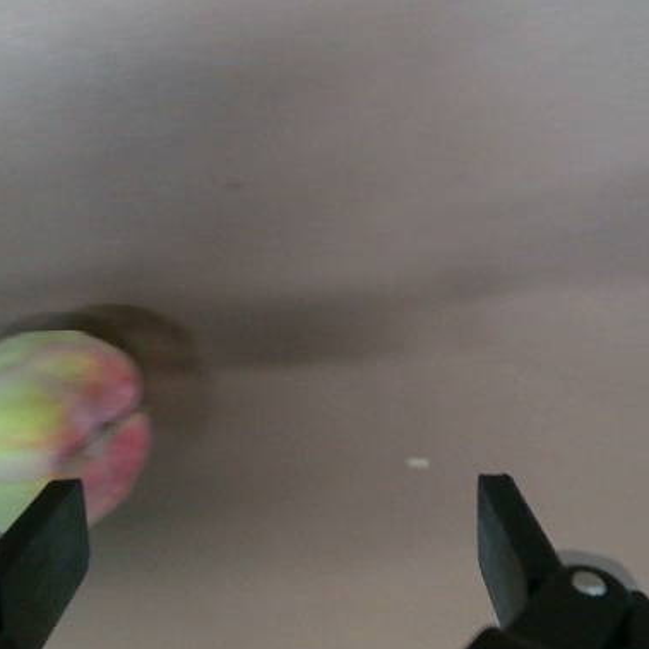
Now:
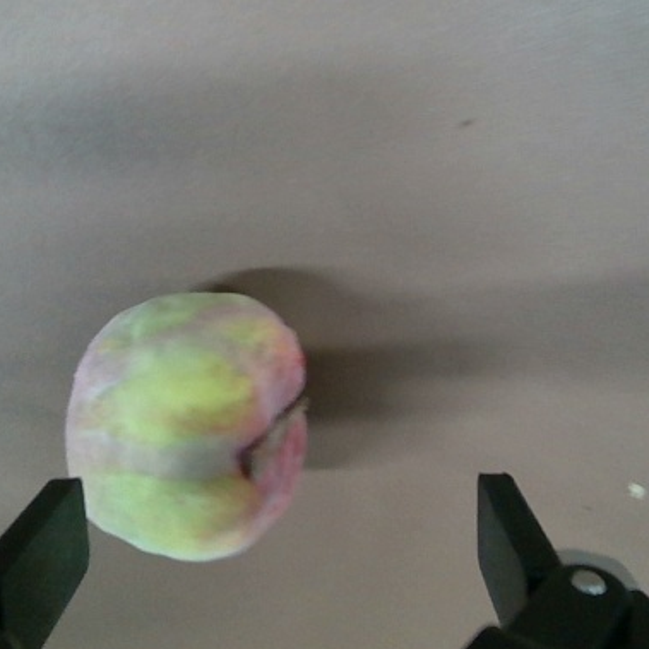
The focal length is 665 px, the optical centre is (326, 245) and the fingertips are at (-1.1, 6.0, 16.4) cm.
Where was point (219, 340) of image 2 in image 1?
[40, 375]
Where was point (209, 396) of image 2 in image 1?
[28, 421]
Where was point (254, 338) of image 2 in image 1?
[70, 370]
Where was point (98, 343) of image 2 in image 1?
out of view
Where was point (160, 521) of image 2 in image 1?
[2, 511]
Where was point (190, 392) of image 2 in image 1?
[13, 419]
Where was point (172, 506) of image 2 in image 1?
[8, 500]
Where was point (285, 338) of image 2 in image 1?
[108, 364]
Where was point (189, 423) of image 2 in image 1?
[12, 442]
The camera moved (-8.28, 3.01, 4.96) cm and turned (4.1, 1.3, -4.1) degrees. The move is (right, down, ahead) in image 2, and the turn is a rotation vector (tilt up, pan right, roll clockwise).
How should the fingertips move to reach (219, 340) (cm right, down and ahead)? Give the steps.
In image 1: (40, 375)
Lens distortion: small
Corrected for the turn = (40, 375) rotated by (-4.1, -1.3, 4.1) degrees = (7, 405)
Disparity in x = 7 − 219 = -212 px
Pixels from centre = 7 − 326 = -319 px
Depth = (focal length × move right − pixels from centre × move ahead) / disparity = (665 × (-8.28) − (-319) × 4.96) / (-212) = (-5506.2 − (-1582.24)) / (-212) = -3923.96 / (-212) = 18.5 cm
Right of the camera = (x − centre x) × depth / focal length = (219 − 326) × 18.5 / 665 = -3.0 cm
Down from the camera = (y − centre y) × depth / focal length = (340 − 245) × 18.5 / 665 = 2.6 cm
Offset = (right, down, depth) − fingertips = (-3.0, 2.6, 18.5) − (-1.1, 6.0, 16.4) = (-1.9, -3.4, 2.1) cm
If I closed now, would that point be between the fingertips? no
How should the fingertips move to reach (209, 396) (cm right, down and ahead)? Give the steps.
In image 1: (28, 421)
Lens distortion: small
Corrected for the turn = (28, 421) rotated by (-4.1, -1.3, 4.1) degrees = (-11, 452)
Disparity in x = -11 − 209 = -220 px
Pixels from centre = -11 − 326 = -337 px
Depth = (focal length × move right − pixels from centre × move ahead) / disparity = (665 × (-8.28) − (-337) × 4.96) / (-220) = (-5506.2 − (-1671.52)) / (-220) = -3834.68 / (-220) = 17.4 cm
Right of the camera = (x − centre x) × depth / focal length = (209 − 326) × 17.4 / 665 = -3.1 cm
Down from the camera = (y − centre y) × depth / focal length = (396 − 245) × 17.4 / 665 = 4.0 cm
Offset = (right, down, depth) − fingertips = (-3.1, 4.0, 17.4) − (-1.1, 6.0, 16.4) = (-2.0, -2.0, 1.0) cm
If I closed now, would that point be between the fingertips? no
